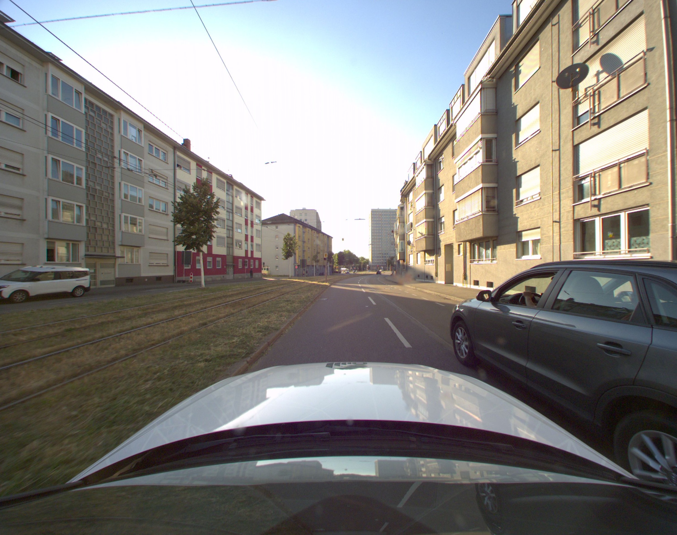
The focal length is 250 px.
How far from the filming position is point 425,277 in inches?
1074

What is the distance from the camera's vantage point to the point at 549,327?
2235mm

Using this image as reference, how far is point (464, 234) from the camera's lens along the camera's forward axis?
53.2 ft

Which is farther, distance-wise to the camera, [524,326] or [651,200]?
[651,200]

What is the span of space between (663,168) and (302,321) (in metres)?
10.5

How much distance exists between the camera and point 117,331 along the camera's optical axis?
20.3ft

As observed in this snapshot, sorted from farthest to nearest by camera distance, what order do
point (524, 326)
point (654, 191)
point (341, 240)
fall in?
point (341, 240), point (654, 191), point (524, 326)

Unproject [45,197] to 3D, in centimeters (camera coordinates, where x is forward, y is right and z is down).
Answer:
(1679, -1975, -445)

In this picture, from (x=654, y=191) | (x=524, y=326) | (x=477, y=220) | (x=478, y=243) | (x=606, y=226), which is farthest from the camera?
(x=478, y=243)

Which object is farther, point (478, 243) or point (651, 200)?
point (478, 243)

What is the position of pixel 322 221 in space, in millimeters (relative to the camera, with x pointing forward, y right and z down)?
(22160, -1767, -3840)

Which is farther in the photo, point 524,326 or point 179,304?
point 179,304

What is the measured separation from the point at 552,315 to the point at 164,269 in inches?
1280

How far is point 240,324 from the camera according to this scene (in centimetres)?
672

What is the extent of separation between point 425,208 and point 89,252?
28370 mm

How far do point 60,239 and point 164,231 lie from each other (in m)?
10.1

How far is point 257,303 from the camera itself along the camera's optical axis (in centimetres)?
1092

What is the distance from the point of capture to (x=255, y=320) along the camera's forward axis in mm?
6816

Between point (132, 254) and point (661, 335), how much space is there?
30481 millimetres

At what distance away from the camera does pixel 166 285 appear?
1036 inches

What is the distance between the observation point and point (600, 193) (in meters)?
8.38

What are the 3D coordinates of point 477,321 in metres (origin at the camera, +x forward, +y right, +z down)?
(3.42, 1.81, 0.75)

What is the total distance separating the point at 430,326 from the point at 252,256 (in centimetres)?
4545
